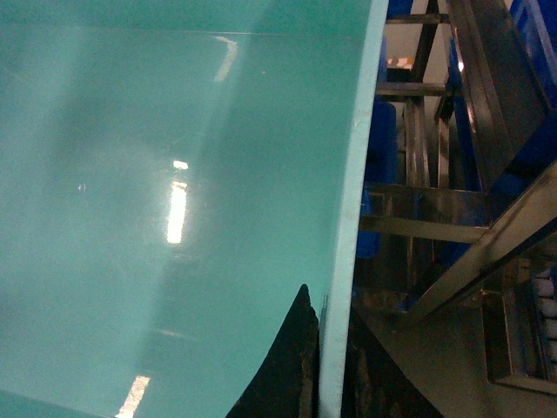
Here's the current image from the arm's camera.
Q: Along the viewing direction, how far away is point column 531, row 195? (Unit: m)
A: The depth is 0.272 meters.
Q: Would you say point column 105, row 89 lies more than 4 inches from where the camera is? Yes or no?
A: Yes
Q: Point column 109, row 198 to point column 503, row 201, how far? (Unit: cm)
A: About 32.0 centimeters, straight-line.
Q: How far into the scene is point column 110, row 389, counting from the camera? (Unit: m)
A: 0.174 meters, roughly.
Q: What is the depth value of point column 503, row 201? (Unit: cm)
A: Roughly 31.6 centimeters.
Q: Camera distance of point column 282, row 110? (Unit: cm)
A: The camera is 19.0 centimeters from point column 282, row 110.
